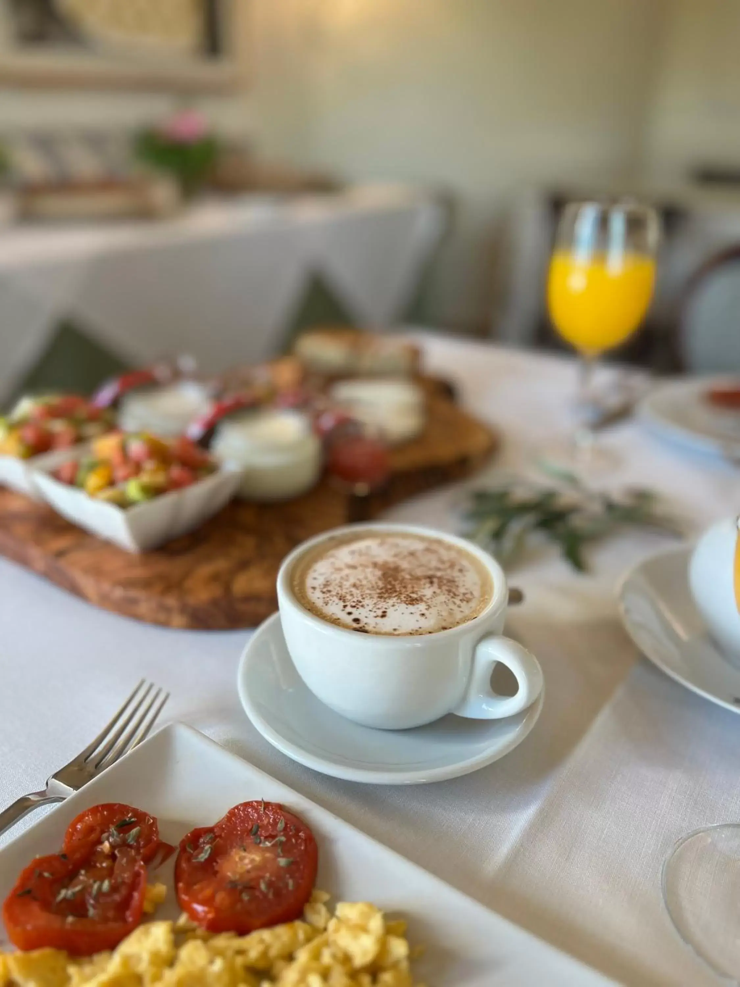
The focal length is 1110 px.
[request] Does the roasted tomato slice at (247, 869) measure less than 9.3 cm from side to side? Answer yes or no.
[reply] Yes
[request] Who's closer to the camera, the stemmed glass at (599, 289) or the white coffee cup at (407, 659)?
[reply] The white coffee cup, I think.
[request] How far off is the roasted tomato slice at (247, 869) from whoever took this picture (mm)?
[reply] 446 mm or so.
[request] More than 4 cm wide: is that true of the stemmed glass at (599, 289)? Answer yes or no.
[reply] Yes
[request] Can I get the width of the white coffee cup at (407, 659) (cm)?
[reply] Maybe 12 cm.
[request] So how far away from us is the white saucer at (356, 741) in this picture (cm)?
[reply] About 51 cm.
